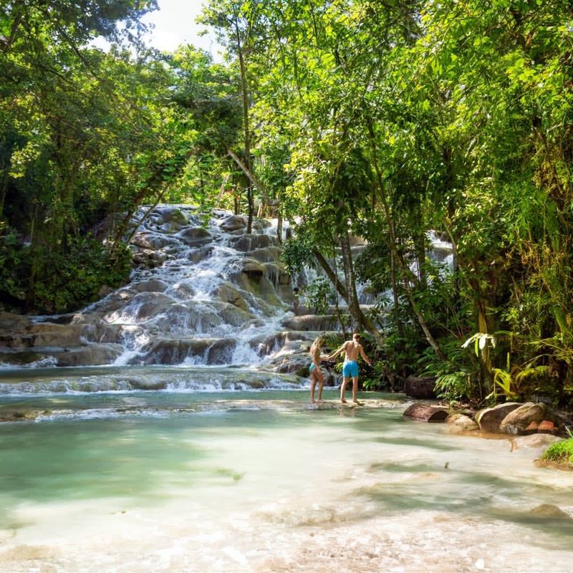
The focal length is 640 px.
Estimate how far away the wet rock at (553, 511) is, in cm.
468.8
